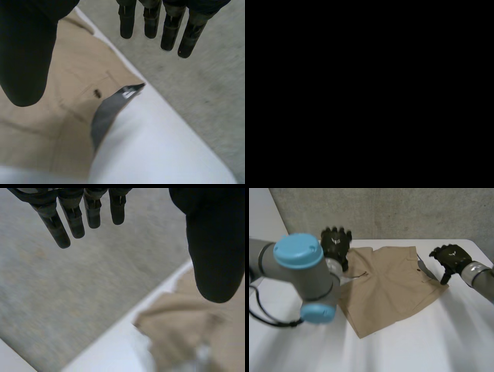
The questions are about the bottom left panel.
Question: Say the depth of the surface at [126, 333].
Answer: 53.5 cm

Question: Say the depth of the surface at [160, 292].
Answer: 60.6 cm

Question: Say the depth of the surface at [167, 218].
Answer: 64.8 cm

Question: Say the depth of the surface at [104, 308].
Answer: 63.3 cm

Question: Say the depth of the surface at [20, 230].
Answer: 54.8 cm

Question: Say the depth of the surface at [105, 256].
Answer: 61.4 cm

